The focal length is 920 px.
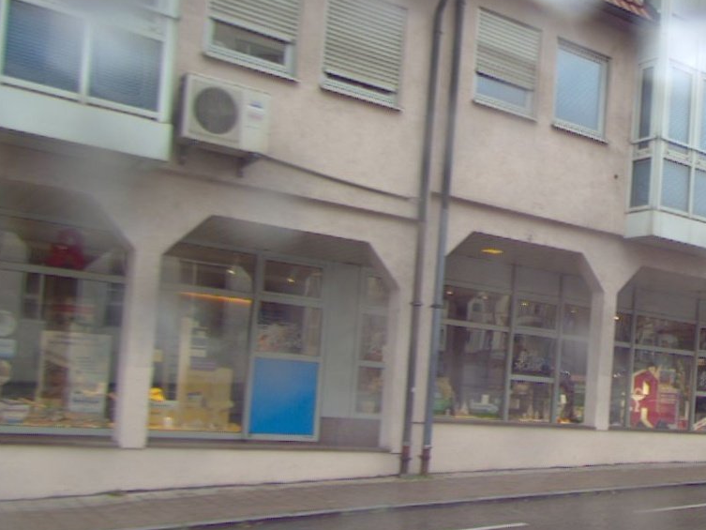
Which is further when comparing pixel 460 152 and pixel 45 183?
pixel 460 152

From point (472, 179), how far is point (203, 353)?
5.89 meters

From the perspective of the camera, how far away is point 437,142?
487 inches

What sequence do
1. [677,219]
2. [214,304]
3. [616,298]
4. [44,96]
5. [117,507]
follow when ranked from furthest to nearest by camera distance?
1. [214,304]
2. [616,298]
3. [677,219]
4. [117,507]
5. [44,96]

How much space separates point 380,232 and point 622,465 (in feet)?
15.4

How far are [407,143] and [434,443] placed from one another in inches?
149

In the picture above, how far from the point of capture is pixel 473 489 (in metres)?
10.1

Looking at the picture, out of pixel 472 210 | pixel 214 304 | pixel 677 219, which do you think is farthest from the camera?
pixel 214 304

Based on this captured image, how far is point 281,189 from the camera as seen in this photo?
11.5 meters

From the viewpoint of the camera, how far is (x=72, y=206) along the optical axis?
40.2ft

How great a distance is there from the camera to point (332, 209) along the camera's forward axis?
11758 mm

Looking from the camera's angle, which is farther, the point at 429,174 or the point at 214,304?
the point at 214,304

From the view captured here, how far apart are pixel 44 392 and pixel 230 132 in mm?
4464

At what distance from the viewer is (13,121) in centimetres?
956

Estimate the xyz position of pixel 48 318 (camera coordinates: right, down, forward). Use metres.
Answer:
(-4.01, 0.74, 13.66)

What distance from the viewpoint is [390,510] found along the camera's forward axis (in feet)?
38.7

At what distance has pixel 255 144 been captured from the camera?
10.7 metres

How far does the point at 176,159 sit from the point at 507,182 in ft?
14.7

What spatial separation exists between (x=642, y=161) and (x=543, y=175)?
1844mm

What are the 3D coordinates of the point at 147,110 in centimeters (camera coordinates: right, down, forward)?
(-198, -147, 1014)

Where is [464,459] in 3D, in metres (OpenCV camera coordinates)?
(1.50, 2.54, 12.46)

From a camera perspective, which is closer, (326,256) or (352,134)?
(352,134)

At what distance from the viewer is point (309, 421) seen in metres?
13.8
